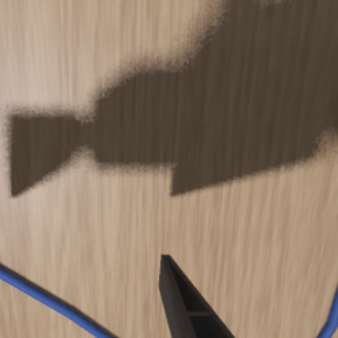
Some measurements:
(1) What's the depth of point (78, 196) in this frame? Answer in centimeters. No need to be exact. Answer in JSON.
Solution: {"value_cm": 17}
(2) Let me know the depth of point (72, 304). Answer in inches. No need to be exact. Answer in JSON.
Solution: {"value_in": 7}
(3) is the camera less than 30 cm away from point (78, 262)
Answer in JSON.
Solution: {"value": true}
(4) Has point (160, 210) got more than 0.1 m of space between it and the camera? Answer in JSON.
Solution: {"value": true}
